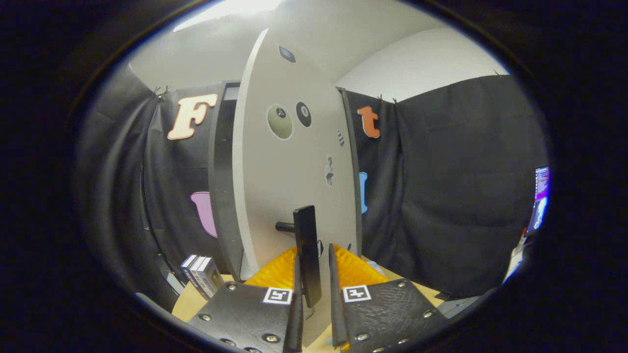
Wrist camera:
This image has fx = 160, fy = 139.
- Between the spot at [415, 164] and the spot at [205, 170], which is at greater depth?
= spot at [415, 164]
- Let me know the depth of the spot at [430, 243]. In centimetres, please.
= 92.7
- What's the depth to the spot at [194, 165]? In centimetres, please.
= 63.2
